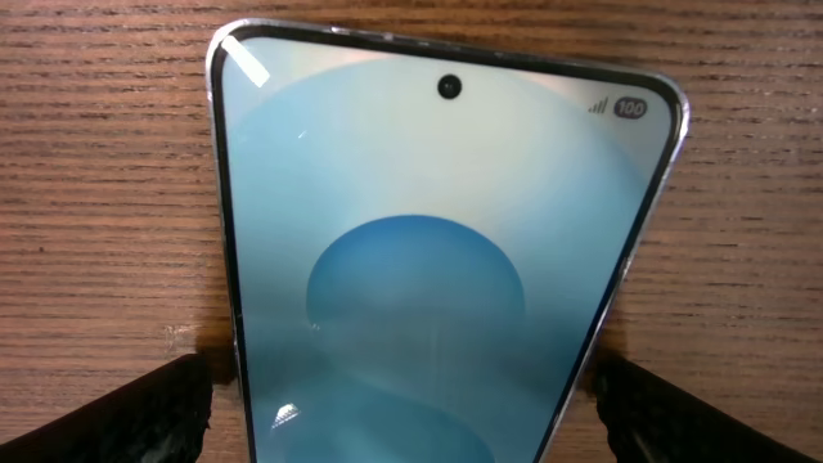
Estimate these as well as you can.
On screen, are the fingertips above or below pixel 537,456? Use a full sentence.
In the frame, the fingertips are above pixel 537,456.

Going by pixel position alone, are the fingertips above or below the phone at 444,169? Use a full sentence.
In the camera image, the fingertips are below the phone at 444,169.

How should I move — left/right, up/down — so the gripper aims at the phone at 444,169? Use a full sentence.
The gripper is lined up with the phone at 444,169 once it moves 6 mm right and 51 mm up.

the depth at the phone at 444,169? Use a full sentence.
The distance from the camera to the phone at 444,169 is 69 mm.

